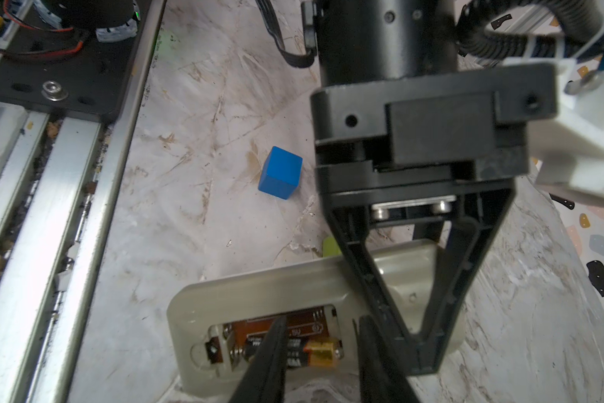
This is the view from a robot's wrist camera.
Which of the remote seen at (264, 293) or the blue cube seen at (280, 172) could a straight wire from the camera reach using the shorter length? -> The remote.
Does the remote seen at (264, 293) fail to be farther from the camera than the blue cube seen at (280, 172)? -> Yes.
